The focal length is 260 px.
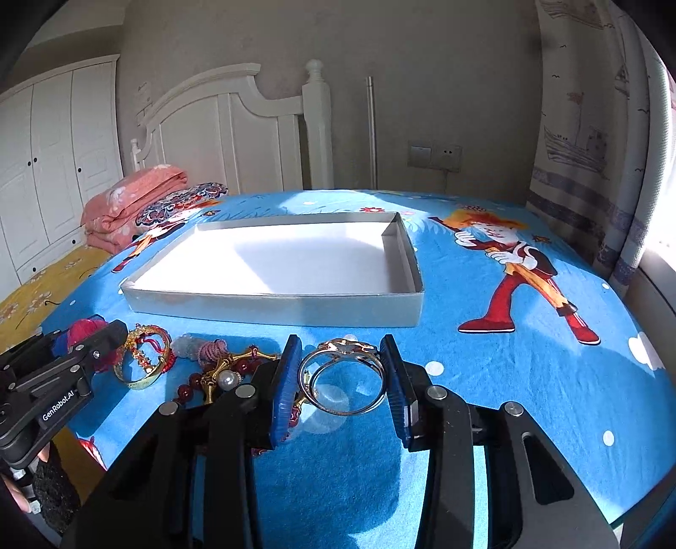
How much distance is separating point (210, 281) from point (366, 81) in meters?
0.72

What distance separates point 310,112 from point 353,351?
0.86 m

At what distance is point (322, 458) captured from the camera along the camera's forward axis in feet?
0.36

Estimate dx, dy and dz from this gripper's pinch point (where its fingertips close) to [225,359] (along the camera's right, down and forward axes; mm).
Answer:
(-74, 14, 20)

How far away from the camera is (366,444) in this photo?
4.60 inches

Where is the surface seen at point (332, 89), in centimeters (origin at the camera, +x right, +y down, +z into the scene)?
(-2.5, -65.3, 72.3)

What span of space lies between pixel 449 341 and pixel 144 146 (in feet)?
6.51

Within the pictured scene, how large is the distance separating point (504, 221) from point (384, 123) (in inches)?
21.81

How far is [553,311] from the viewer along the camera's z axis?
18.5 cm

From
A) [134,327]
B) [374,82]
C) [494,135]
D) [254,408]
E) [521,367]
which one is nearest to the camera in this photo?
[254,408]

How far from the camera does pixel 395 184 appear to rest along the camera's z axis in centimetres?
82.6

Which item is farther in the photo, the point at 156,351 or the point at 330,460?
the point at 156,351

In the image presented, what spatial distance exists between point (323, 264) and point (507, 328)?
0.617ft

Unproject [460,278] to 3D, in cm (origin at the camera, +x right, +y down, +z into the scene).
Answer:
(12.1, -0.1, 24.3)

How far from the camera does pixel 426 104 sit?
25.41 inches

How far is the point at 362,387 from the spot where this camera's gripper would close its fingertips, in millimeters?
38

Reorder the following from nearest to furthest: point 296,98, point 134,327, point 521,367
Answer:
point 521,367 → point 134,327 → point 296,98

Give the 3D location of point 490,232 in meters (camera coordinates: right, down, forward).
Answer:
(0.222, -0.069, 0.335)

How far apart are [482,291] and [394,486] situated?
188 mm

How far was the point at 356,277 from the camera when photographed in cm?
24.8

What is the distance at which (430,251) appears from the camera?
0.959ft

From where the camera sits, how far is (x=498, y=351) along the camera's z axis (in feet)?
0.52

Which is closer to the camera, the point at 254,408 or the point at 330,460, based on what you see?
the point at 254,408

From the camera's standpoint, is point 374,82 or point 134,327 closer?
point 134,327

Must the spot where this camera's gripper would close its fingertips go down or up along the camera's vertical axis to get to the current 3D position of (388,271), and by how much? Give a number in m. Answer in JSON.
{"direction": "up", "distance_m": 0.044}

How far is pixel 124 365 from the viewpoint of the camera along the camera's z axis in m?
0.16

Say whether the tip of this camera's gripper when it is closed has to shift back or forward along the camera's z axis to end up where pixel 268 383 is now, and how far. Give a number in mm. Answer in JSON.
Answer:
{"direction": "back", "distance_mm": 50}
